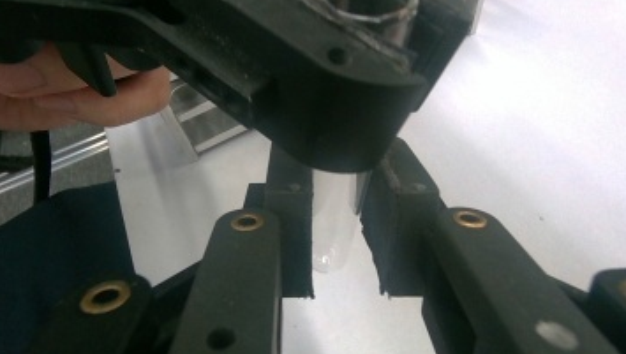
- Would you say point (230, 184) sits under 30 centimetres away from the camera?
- yes
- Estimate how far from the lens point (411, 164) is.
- Approximately 8.7 centimetres.
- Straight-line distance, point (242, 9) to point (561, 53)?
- About 30.6 centimetres, straight-line.
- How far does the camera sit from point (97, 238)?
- Somewhere near 28.8 centimetres.
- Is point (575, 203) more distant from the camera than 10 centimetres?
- yes
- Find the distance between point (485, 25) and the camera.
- I'd estimate 30.8 centimetres.
